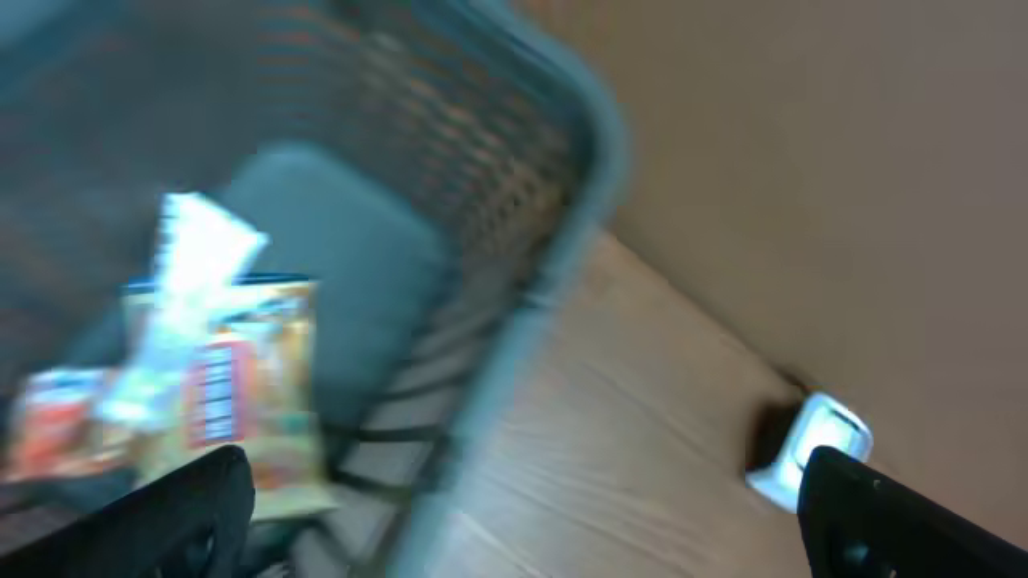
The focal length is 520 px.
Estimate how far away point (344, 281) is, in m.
0.501
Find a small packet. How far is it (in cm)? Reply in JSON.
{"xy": [241, 403], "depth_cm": 41.8}
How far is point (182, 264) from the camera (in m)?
0.407
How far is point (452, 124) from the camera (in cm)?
41.6
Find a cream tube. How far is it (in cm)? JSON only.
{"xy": [212, 246], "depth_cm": 42.6}
